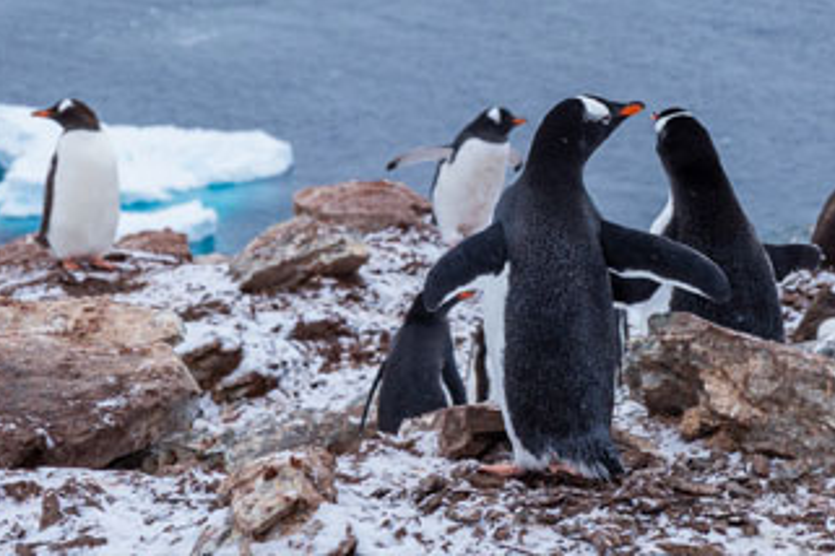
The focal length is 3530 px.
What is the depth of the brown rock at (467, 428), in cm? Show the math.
Edges: (436, 432), (506, 432)
True span: about 24.8 cm
Span in pixels = 506 - 436 = 70 px
Depth = focal length * true span / span in pixels = 3530 * 24.8 / 70 = 1250.6 cm
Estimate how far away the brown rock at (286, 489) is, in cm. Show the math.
Edges: (228, 516), (335, 462)
True span: about 36.3 cm
Span in pixels = sqrt((335 - 228)^2 + (516 - 462)^2) = 120 px
Depth = focal length * true span / span in pixels = 3530 * 36.3 / 120 = 1067.8 cm
